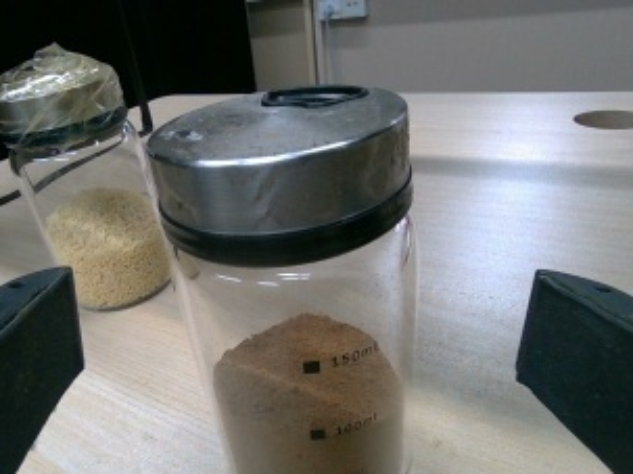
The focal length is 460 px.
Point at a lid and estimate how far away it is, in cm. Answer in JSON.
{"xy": [280, 166], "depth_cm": 7.6}
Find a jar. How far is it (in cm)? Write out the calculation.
Pixel: (78, 159)
Endpoints: (38, 50), (130, 303)
Apparent size = √((130 - 38)² + (303 - 50)²) = 269 px
Physical size ≈ 12.2 cm
Depth = focal length × physical size / apparent size = 460 × 12.2 / 269 = 20.9 cm
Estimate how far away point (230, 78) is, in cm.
147.8
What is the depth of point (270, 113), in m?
0.099
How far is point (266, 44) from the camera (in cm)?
179.0
